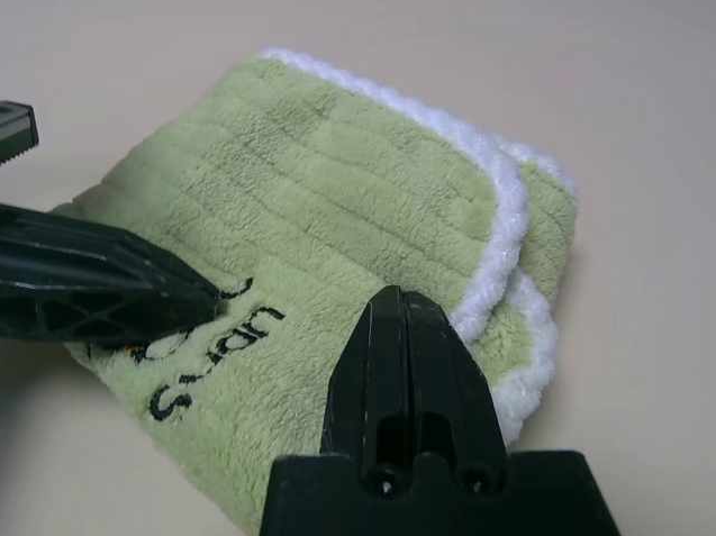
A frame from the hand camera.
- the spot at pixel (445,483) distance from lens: 6.3 centimeters
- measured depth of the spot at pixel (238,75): 16.1 centimeters
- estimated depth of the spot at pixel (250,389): 10.6 centimeters
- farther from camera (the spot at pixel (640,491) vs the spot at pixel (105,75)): the spot at pixel (105,75)
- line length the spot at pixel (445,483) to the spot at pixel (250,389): 5.8 centimeters
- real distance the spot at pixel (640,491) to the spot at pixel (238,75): 18.0 centimeters
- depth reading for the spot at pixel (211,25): 34.7 centimeters
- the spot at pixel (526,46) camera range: 32.1 centimeters
